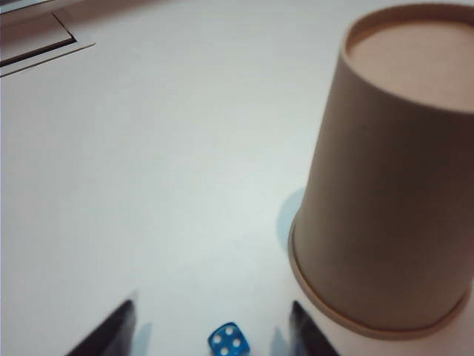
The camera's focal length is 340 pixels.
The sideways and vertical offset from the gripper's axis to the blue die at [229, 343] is 0.4 cm right and 2.5 cm down.
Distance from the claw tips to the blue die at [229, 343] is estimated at 2.6 cm.
